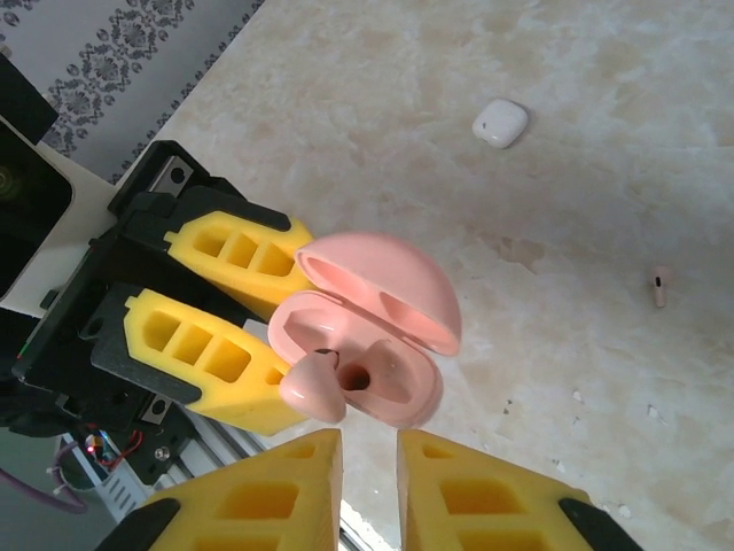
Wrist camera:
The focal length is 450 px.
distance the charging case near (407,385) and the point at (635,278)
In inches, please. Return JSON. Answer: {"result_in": 12.9}
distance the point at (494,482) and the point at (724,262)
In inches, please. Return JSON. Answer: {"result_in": 14.9}
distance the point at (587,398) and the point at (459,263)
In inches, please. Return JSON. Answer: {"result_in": 6.1}
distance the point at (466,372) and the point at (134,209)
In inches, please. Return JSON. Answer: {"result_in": 11.8}
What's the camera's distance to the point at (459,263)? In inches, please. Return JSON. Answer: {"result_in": 16.4}
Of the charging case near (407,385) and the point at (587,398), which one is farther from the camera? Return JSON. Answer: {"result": "point at (587,398)"}
